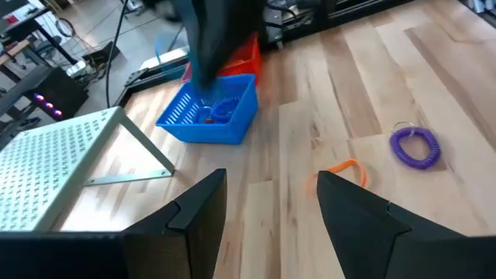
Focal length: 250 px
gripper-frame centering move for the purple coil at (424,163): Right 17 centimeters and down 5 centimeters
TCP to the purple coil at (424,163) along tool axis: 14 centimeters
